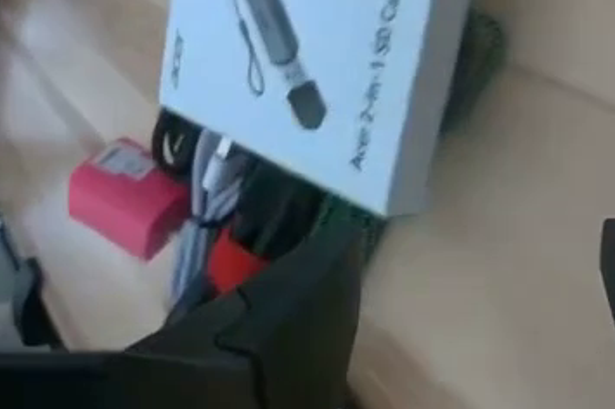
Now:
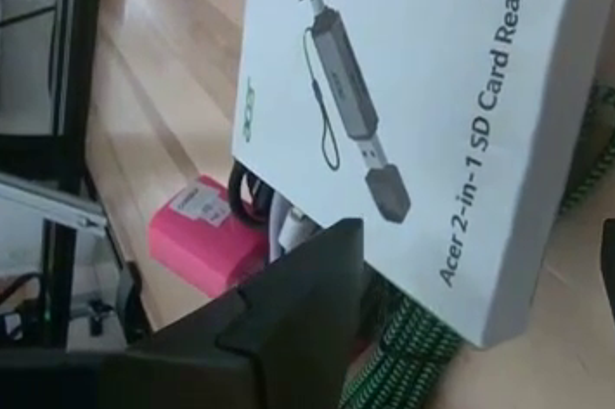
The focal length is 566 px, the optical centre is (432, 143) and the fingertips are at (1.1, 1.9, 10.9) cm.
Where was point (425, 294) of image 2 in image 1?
[339, 182]
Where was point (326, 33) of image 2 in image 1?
out of view
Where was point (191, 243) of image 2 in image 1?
[112, 196]
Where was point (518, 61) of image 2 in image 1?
out of view
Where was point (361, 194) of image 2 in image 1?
[283, 113]
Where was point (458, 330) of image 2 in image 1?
[367, 207]
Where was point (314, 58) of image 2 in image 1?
[241, 0]
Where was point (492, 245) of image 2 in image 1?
[392, 128]
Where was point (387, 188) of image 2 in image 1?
[306, 101]
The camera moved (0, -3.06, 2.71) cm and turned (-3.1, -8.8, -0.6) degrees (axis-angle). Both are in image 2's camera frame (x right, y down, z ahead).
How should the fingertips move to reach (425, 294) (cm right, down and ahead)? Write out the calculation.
Same point in image 1: (339, 182)
Lens distortion: small
Corrected for the turn = (339, 182) rotated by (3.1, 8.8, 0.6) degrees = (427, 150)
Parallax in y = 150 − 294 = -144 px
Pixels from centre = 150 − 143 = 7 px
Depth = (focal length × move down − pixels from centre × move ahead) ÷ parallax = (566 × (-3.06) − 7 × 2.71) ÷ (-144) = (-1731.96 − 18.97) ÷ (-144) = -1750.93 ÷ (-144) = 12.2 cm
Right of the camera = (x − centre x) × depth ÷ focal length = (425 − 432) × 12.2 ÷ 566 = -0.2 cm
Down from the camera = (y − centre y) × depth ÷ focal length = (294 − 143) × 12.2 ÷ 566 = 3.3 cm
From the fingertips = (right, down, depth) − fingertips = (-0.2, 3.3, 12.2) − (1.1, 1.9, 10.9) = (-1.3, 1.4, 1.3) cm
Between the fingers? maybe
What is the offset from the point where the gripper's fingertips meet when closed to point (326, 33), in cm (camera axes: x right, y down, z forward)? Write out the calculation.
Same point in image 1: out of view, so can't triangulate
Estimated depth ≈ 14.4 cm
Right of the camera = (x − centre x) × depth ÷ focal length = (326 − 432) × 14.4 ÷ 566 = -2.7 cm
Down from the camera = (y − centre y) × depth ÷ focal length = (33 − 143) × 14.4 ÷ 566 = -2.8 cm
From the fingertips = (right, down, depth) − fingertips = (-2.7, -2.8, 14.4) − (1.1, 1.9, 10.9) = (-3.8, -4.7, 3.5) cm
Between the fingers? no
